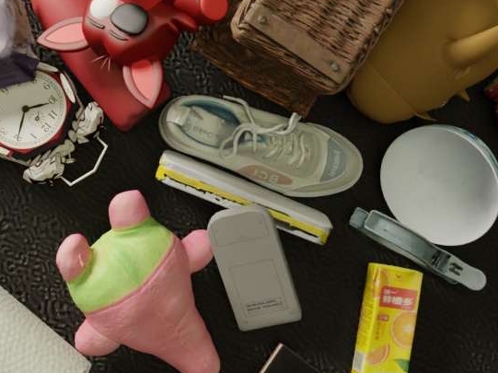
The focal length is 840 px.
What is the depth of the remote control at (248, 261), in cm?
94.1
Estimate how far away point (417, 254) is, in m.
0.985
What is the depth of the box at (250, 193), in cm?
95.4
